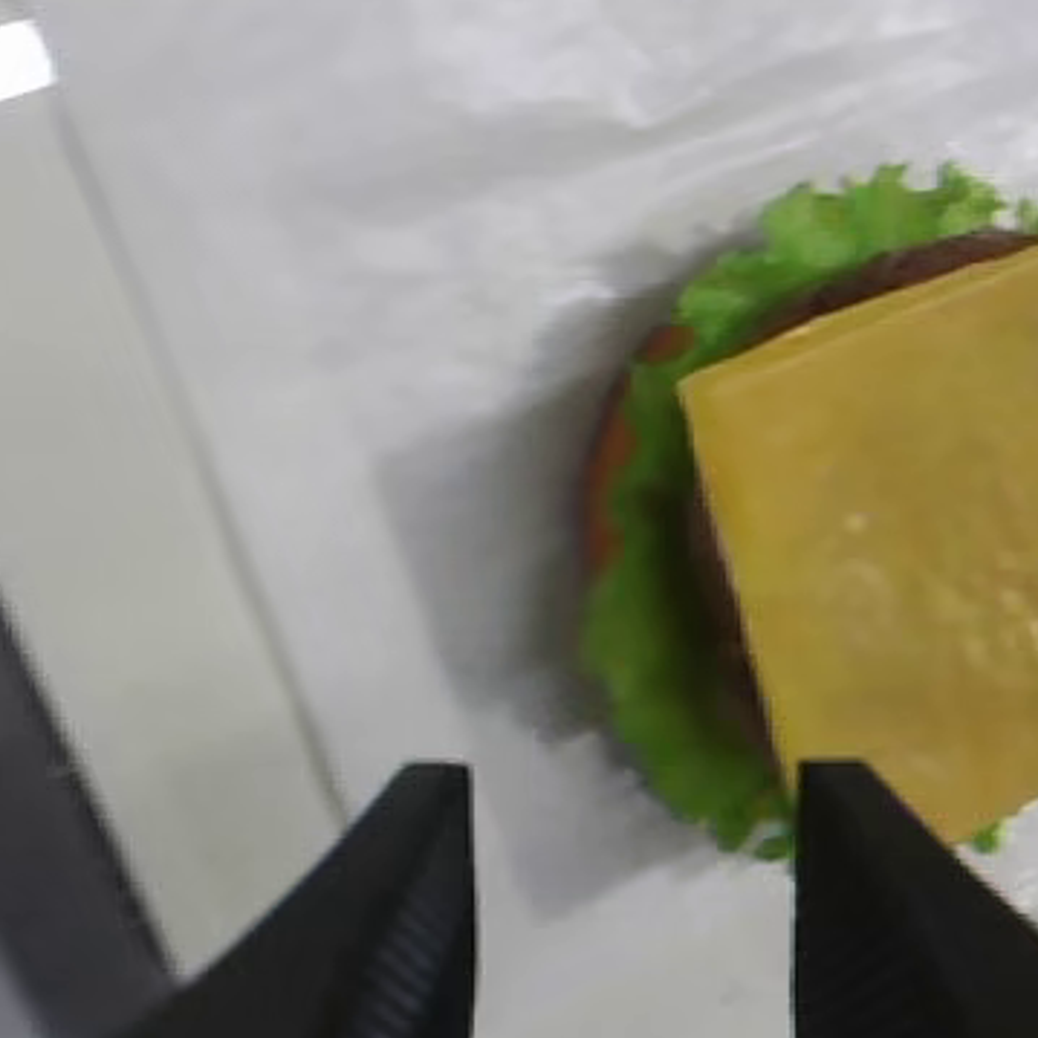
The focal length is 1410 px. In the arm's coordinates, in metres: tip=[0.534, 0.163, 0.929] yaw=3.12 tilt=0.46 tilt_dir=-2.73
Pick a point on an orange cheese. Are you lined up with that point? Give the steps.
Orange cheese: pixel (975, 475)
Going straight down, the gripper lands at: (341, 608)
Gap right in the picture ~ 0.079 m
Gap up in the picture ~ 0.022 m
Picture right, in the arm's axes = (cos(yaw), sin(yaw)) = (cos(3.12), sin(3.12)) = (-1.000, 0.022)
Picture up, in the arm's axes = (-sin(yaw), cos(yaw)) = (-0.022, -1.000)
Move = gap right * picture right + gap up * picture up = 0.079 * (-1.000, 0.022) + 0.022 * (-0.022, -1.000) = (-0.079, -0.020) m
New position = tip + move = (0.534, 0.163) + (-0.079, -0.020) = (0.455, 0.143) m
Distance to move = sqrt((-0.079)**2 + (-0.020)**2) = 0.081 m
Lined up (within 0.02 m)? 0.081 >= 0.02, so no
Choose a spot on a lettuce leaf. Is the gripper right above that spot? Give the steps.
Lettuce leaf: pixel (646, 646)
Going straight down, the gripper lands at: (341, 608)
Gap right in the picture ~ 0.039 m
Gap up in the picture ~ -0.005 m
Picture right, in the arm's axes = (cos(yaw), sin(yaw)) = (cos(3.12), sin(3.12)) = (-1.000, 0.022)
Picture up, in the arm's axes = (-sin(yaw), cos(yaw)) = (-0.022, -1.000)
Move = gap right * picture right + gap up * picture up = 0.039 * (-1.000, 0.022) + (-0.005) * (-0.022, -1.000) = (-0.039, 0.006) m
New position = tip + move = (0.534, 0.163) + (-0.039, 0.006) = (0.495, 0.169) m
Distance to move = sqrt((-0.039)**2 + 0.006**2) = 0.039 m
Lined up (within 0.02 m)? 0.039 >= 0.02, so no
